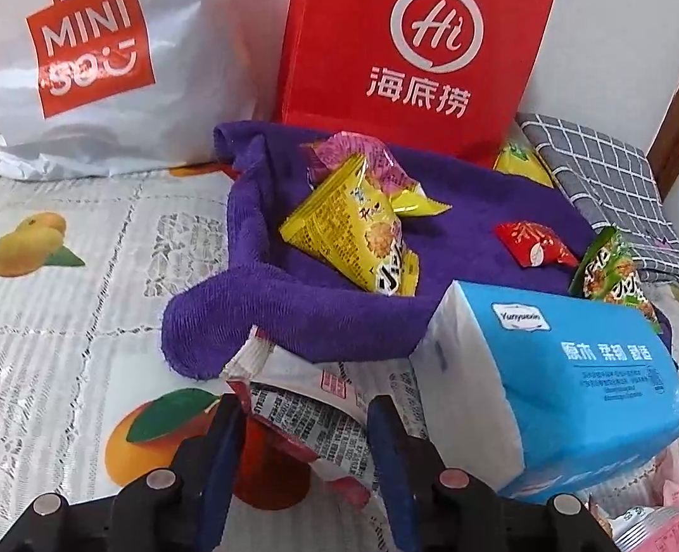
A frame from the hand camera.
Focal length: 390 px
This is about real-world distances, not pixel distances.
Operator: Between pixel 556,190 and pixel 330,246, how far is it? Roughly is fine. Spell it out.
Robot: thirty-one centimetres
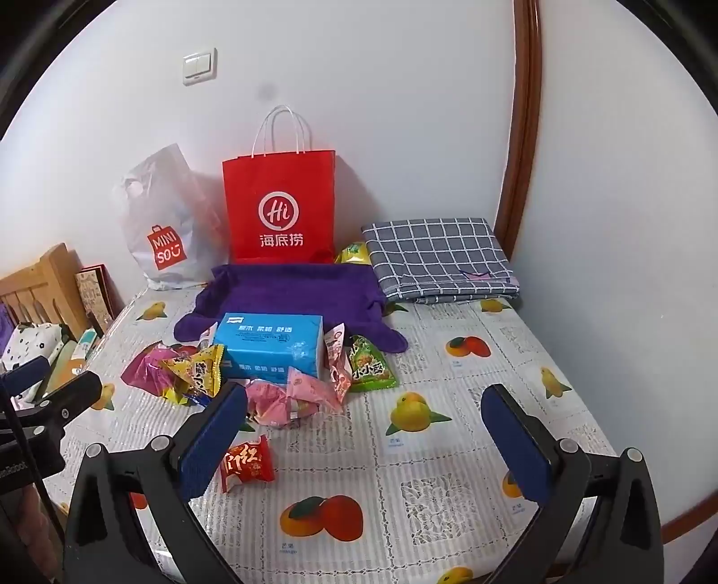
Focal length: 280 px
Operator: Between pixel 478,251 and pixel 169,378, how far is it? Roughly is fine. Spell it out.
Robot: sixty-eight centimetres
